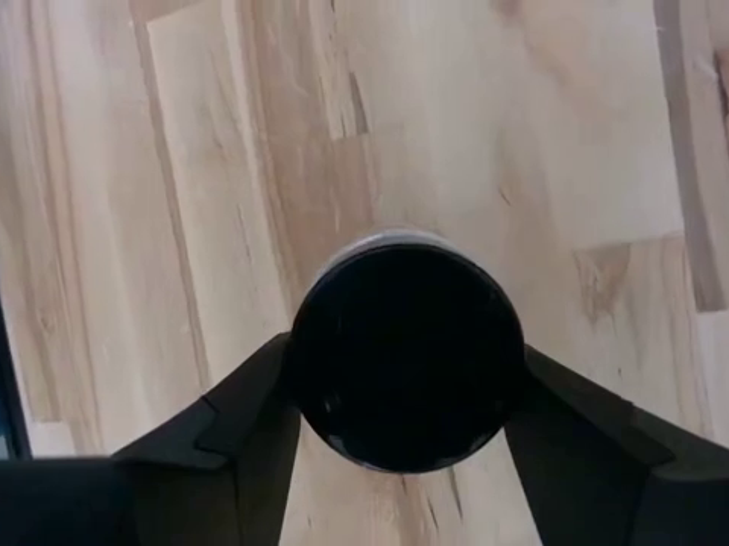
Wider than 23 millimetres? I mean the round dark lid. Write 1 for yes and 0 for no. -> 1
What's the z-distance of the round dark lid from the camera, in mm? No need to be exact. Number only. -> 91
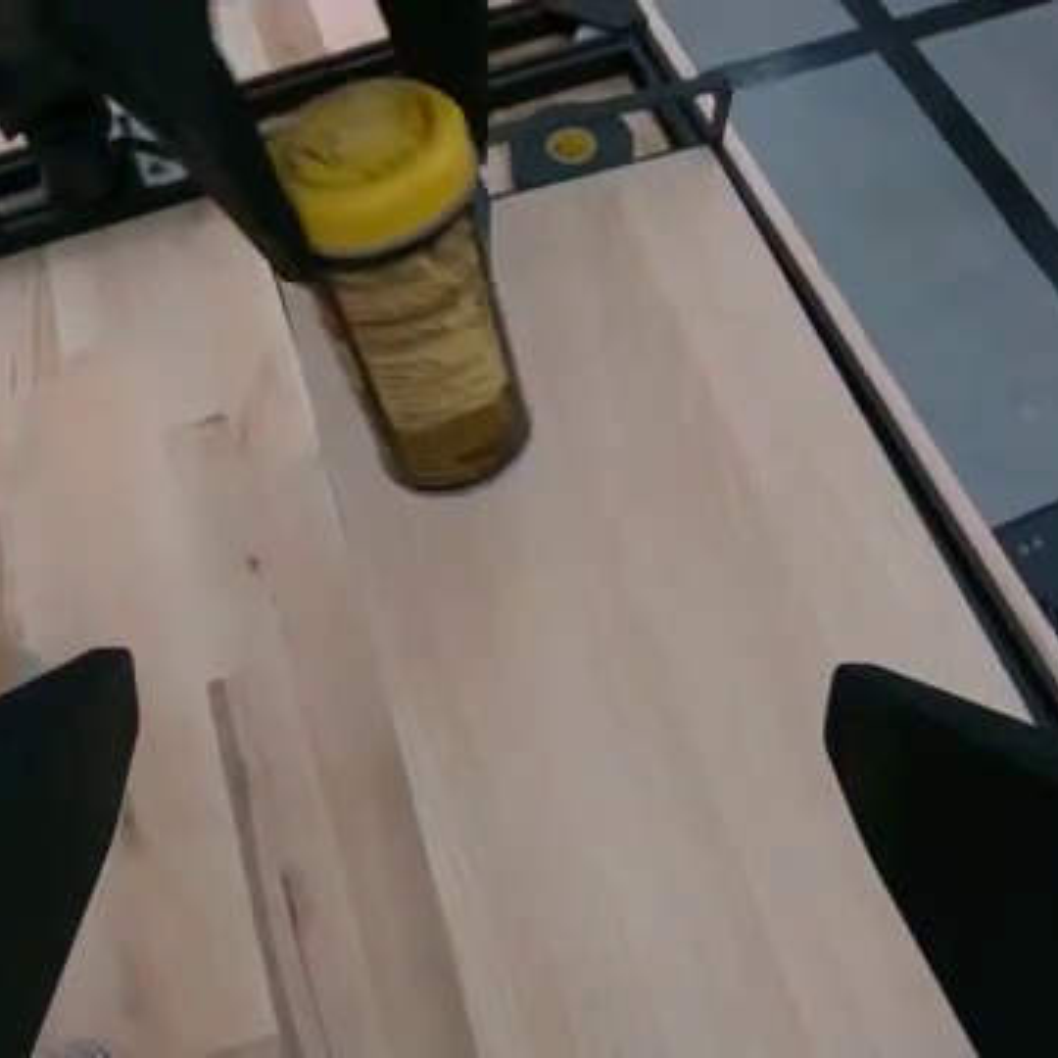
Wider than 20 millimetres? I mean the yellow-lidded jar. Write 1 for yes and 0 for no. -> 1
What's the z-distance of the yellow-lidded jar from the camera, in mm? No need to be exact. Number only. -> 209
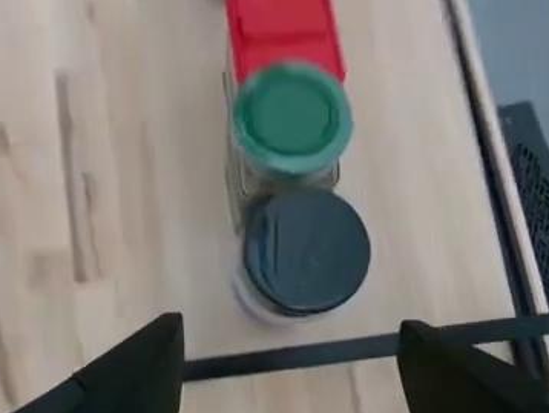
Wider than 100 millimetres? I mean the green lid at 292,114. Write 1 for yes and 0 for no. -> 0
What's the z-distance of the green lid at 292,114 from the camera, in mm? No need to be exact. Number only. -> 184
